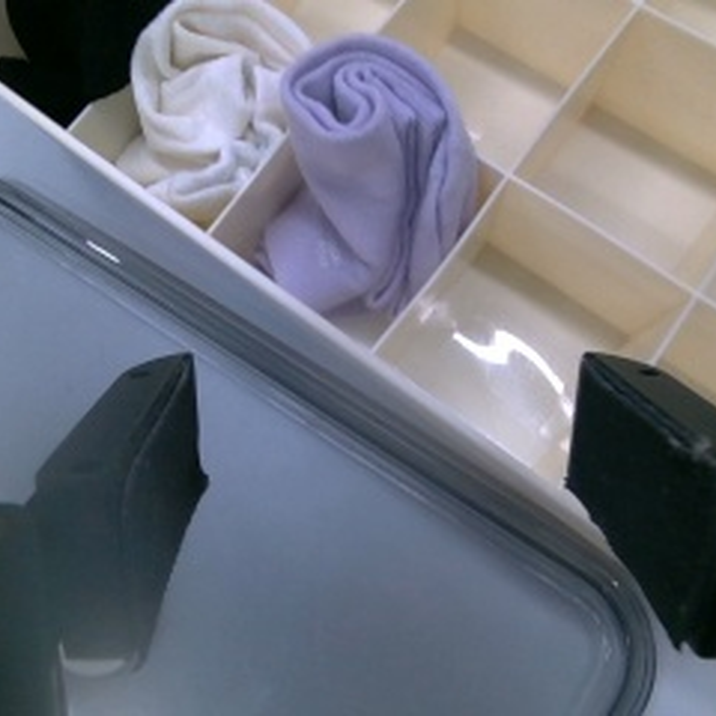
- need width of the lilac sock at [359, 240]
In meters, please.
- 0.047 m
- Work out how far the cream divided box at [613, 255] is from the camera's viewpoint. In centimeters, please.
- 17.4 cm
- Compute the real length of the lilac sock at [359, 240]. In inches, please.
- 2.7 in
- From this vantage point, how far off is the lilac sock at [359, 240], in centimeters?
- 18.3 cm
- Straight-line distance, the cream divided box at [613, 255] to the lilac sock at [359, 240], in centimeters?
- 6.9 cm
